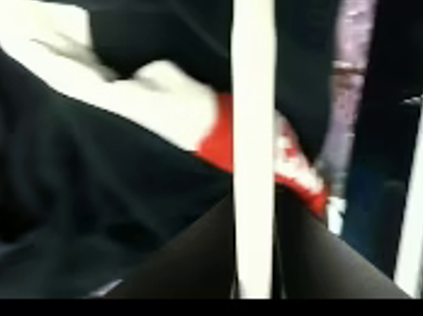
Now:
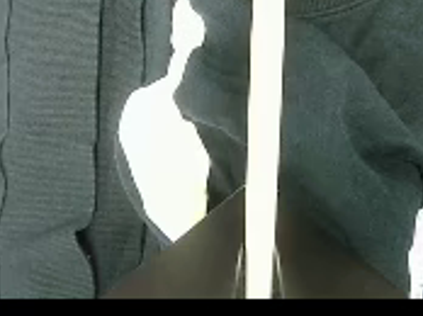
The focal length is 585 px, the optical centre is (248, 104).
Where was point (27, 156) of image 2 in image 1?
out of view
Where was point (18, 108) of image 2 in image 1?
out of view
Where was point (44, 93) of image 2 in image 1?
out of view
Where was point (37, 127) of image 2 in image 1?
out of view
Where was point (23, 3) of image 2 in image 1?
out of view
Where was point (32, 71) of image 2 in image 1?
out of view
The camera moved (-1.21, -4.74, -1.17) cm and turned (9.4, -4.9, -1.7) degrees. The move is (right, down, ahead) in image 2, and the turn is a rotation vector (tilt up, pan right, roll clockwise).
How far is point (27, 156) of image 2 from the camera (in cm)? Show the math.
Same point in image 1: out of view, so can't triangulate
Estimated depth ≈ 29.0 cm
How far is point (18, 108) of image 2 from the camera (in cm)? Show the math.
Same point in image 1: out of view, so can't triangulate
Estimated depth ≈ 29.6 cm
